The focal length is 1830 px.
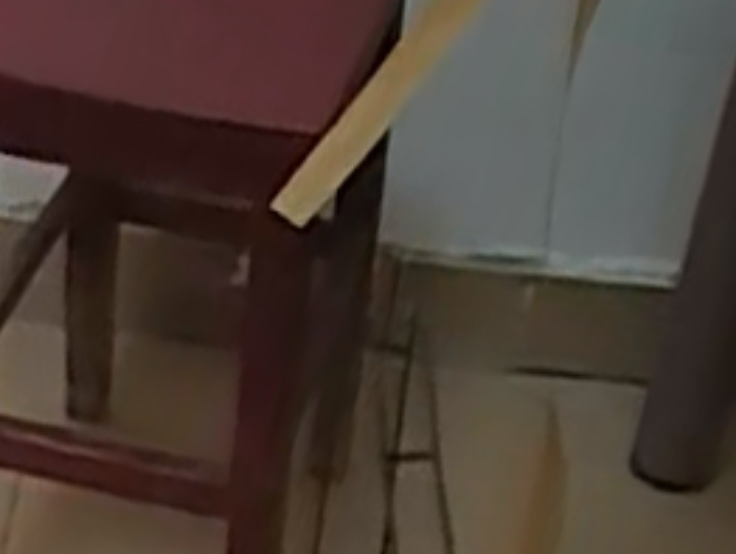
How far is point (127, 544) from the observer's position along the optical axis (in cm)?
129.5

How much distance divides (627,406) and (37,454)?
0.599 m

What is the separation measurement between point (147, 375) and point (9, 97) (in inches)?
26.28

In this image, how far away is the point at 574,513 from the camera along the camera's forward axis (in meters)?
1.440

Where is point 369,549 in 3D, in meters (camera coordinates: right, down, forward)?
(0.001, 0.214, 1.436)

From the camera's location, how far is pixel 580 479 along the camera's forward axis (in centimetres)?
144.6

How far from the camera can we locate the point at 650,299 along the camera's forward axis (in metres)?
1.542

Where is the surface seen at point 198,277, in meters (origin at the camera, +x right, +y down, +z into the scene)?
(-0.141, 0.000, 1.508)

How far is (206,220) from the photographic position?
4.250 ft

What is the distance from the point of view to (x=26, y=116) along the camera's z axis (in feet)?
3.200

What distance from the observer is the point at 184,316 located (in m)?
1.565

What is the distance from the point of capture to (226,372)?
1.522 metres

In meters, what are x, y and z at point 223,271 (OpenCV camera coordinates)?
(-0.117, -0.005, 1.473)

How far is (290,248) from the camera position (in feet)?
4.555
